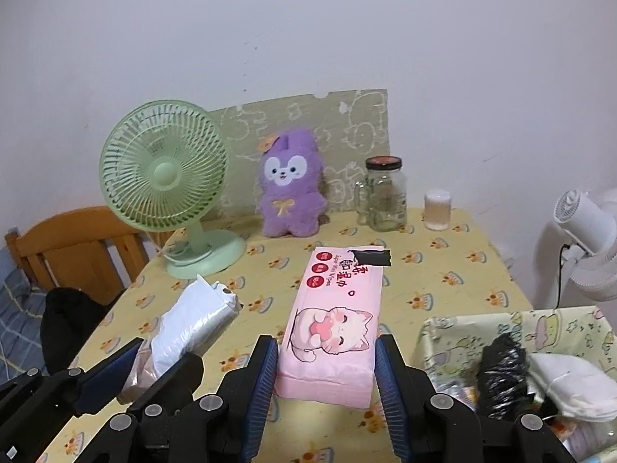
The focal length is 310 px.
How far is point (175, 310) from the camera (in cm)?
14.3
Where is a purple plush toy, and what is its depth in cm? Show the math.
Location: (291, 192)
Edge pixels: (260, 182), (320, 182)
Size in the image = 320 − 260 = 60 px
Real size ≈ 12.3 cm
Depth = focal length × real size ÷ size in the image = 310 × 12.3 ÷ 60 = 63.5 cm
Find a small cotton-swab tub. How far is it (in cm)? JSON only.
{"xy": [438, 209], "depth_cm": 56.9}
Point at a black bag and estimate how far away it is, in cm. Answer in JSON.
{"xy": [503, 374], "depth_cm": 19.4}
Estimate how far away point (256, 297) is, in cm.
46.6
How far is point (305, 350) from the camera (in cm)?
12.1
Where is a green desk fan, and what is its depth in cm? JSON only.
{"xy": [169, 179], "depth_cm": 40.0}
